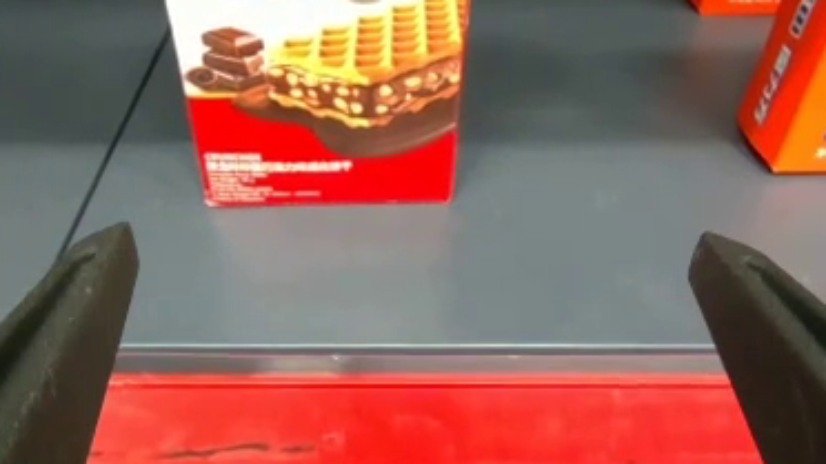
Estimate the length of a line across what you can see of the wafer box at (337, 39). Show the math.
Real span ~ 10.1 cm
Opposite edges: (174, 39), (465, 39)
Span in the image = 465 - 174 = 291 px
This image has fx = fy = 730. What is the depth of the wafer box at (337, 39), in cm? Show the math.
Distance = focal length * real span / span in the image = 730 * 10.1 / 291 = 25.3 cm
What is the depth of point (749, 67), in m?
0.37
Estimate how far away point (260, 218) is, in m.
0.28
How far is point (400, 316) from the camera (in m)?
0.25
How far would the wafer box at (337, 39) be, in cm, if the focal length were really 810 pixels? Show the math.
Distance = focal length * real span / span in the image = 810 * 10.1 / 291 = 28.1 cm
